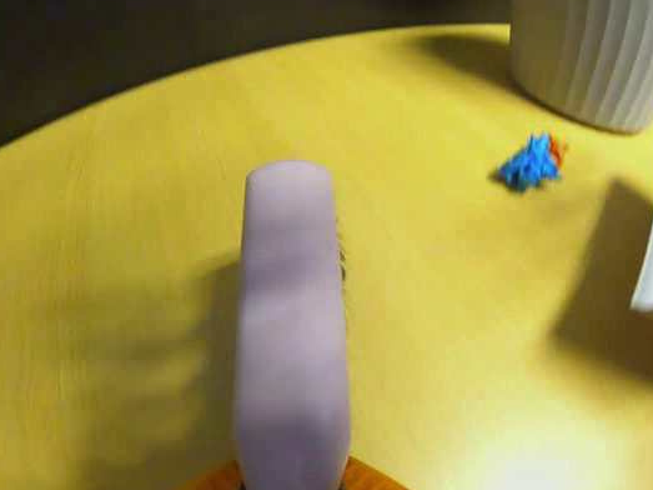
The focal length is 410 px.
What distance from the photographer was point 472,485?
0.148m

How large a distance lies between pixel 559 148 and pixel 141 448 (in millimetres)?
367

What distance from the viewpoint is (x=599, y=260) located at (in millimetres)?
226

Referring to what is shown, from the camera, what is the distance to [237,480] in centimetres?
10.9

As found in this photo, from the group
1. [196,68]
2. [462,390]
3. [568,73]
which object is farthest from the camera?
[196,68]

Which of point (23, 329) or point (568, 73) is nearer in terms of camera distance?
point (23, 329)

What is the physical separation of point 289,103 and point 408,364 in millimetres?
278

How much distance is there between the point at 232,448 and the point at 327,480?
0.091m

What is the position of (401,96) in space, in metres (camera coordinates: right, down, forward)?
(0.073, -0.158, 0.349)

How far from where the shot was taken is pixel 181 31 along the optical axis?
0.363 meters

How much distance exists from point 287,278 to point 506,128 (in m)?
0.289

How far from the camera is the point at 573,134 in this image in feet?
1.037

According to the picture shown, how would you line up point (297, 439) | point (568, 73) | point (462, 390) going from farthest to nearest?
point (568, 73) → point (462, 390) → point (297, 439)

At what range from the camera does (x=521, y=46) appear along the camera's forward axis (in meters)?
0.329

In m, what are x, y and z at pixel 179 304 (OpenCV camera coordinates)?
(-0.087, 0.039, 0.221)

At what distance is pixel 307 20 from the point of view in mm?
412

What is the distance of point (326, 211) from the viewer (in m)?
0.144

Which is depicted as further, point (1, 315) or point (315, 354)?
point (1, 315)

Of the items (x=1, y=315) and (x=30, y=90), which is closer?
(x=1, y=315)

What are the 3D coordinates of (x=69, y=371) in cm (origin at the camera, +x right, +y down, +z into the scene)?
(-15.5, 8.5, 19.3)

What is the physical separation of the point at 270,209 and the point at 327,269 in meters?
0.032

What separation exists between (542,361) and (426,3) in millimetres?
498

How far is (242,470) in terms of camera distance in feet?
0.324
